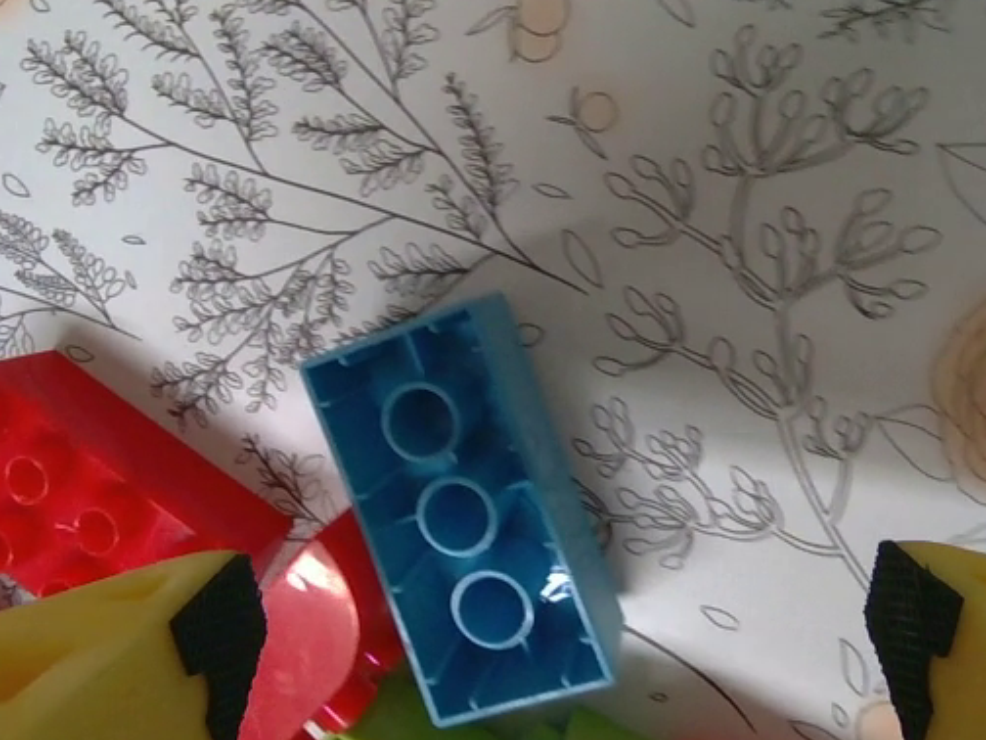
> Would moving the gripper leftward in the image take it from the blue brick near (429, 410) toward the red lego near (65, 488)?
Yes
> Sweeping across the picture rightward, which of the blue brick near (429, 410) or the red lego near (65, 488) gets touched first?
The red lego
